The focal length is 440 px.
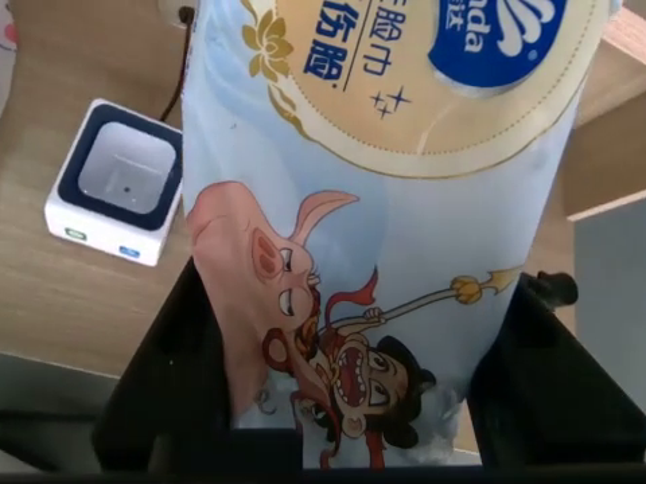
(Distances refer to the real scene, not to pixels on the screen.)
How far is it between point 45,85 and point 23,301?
20.8cm

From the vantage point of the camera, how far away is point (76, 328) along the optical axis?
361mm

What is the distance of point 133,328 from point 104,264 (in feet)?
0.21

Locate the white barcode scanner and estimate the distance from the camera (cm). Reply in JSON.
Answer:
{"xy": [120, 182], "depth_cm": 35.7}

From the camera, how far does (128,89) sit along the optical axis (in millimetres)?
437

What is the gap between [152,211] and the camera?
36.4 centimetres

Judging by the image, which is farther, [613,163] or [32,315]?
[613,163]

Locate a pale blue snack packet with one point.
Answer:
(392, 202)

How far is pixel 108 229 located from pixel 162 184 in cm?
5.8

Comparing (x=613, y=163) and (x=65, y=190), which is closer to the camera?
(x=65, y=190)

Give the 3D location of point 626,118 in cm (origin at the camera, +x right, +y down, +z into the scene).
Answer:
(37.2, -15.2, 55.8)

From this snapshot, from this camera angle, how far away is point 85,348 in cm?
36.0

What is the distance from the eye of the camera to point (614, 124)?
570 mm

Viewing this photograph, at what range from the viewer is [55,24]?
0.42 meters

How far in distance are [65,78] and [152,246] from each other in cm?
19.9

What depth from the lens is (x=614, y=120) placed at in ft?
1.87

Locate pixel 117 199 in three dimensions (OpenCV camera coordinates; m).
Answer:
(-0.169, -0.036, 0.353)

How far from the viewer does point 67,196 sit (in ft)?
1.10
